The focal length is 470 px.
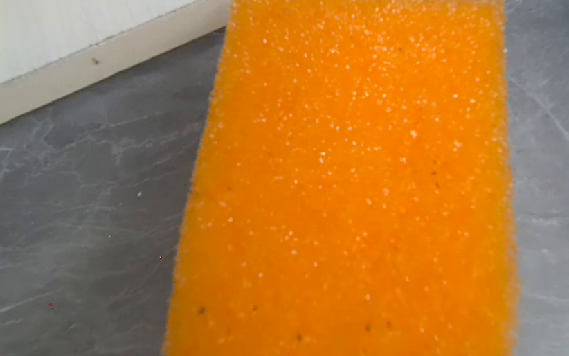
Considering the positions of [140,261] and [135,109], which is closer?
[140,261]

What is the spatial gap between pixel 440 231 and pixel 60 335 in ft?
0.526

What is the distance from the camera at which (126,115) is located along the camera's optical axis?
220mm

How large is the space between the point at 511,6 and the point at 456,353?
18.4 cm

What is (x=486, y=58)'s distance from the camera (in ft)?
0.341

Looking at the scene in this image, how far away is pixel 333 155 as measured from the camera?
0.099 metres

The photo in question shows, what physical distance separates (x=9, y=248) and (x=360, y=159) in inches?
6.72

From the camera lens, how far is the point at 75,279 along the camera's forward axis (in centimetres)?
19.9

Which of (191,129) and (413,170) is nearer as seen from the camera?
(413,170)

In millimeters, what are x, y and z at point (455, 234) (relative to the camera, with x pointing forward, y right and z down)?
(91, 34, 10)

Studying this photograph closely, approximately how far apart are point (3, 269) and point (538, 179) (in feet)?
0.725

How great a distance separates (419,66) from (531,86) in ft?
0.400

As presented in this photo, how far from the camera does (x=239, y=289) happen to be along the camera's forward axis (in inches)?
3.62

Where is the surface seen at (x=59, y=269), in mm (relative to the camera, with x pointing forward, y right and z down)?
(201, -89, 33)

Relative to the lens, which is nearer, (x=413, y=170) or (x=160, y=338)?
(x=413, y=170)

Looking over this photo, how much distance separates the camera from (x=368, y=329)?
0.285ft

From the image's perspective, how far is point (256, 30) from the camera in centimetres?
11.3

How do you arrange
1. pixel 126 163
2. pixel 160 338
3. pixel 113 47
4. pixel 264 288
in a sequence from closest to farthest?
pixel 264 288 < pixel 113 47 < pixel 160 338 < pixel 126 163

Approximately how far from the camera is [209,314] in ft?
0.299

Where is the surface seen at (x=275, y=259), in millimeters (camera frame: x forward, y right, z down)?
(93, -1, 15)

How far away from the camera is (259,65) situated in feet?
0.358

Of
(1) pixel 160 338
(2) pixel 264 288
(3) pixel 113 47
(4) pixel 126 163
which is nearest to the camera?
(2) pixel 264 288
